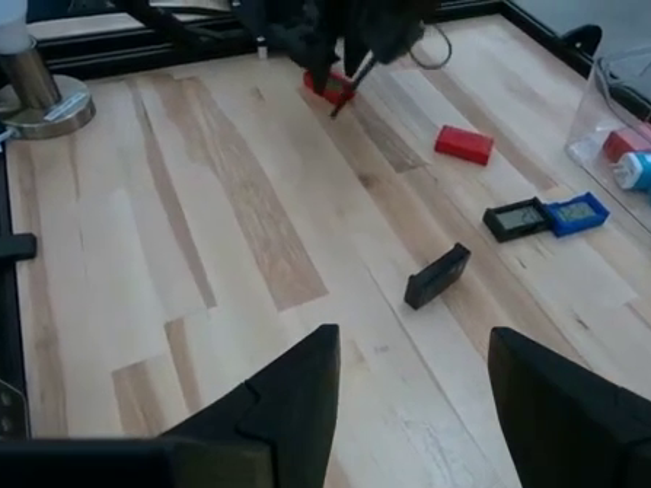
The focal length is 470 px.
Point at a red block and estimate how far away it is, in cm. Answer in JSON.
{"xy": [460, 143], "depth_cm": 53.5}
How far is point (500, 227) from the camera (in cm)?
46.2
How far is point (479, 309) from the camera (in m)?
0.416
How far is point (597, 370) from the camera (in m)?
0.389
